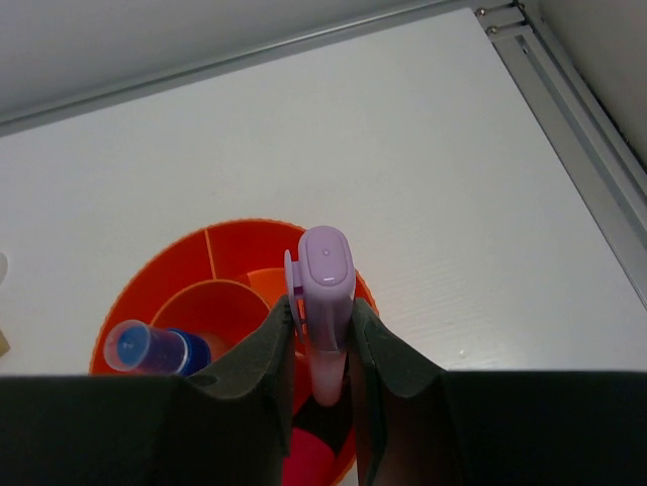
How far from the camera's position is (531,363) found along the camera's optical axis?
0.26 meters

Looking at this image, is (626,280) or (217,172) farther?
(217,172)

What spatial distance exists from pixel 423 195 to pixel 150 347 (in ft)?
0.79

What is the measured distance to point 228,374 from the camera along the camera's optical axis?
0.08 meters

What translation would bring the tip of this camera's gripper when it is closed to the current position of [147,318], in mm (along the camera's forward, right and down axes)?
(76, -101, 18)

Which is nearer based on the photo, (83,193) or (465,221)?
(465,221)

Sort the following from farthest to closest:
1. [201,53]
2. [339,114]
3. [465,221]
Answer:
1. [201,53]
2. [339,114]
3. [465,221]

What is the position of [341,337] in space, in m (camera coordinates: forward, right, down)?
(0.123, 0.004, 0.028)

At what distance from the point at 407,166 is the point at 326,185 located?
0.228 feet

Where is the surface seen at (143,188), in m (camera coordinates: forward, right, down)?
(0.357, -0.167, -0.051)

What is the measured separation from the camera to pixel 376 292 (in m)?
0.29

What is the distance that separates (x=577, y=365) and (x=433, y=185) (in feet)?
0.53

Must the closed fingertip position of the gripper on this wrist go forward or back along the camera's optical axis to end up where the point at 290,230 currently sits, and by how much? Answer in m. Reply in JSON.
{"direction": "forward", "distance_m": 0.066}

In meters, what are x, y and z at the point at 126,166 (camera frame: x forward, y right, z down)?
(0.370, -0.189, -0.074)

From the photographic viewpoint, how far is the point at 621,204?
309 millimetres

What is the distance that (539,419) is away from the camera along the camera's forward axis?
3.2 cm

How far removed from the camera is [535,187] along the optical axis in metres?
0.31

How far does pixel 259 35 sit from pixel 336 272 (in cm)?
42.4

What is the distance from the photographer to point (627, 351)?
0.825 ft

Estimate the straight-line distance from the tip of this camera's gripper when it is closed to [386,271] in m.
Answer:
0.15

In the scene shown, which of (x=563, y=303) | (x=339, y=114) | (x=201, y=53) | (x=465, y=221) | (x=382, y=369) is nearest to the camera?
(x=382, y=369)

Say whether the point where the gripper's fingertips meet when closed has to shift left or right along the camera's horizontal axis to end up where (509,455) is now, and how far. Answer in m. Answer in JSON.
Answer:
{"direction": "right", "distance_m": 0.016}

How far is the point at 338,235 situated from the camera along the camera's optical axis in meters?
0.11

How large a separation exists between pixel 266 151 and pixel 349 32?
0.18 meters

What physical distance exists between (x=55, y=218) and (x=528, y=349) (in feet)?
1.32

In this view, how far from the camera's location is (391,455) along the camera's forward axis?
0.211 feet

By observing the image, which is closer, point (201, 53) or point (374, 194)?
point (374, 194)
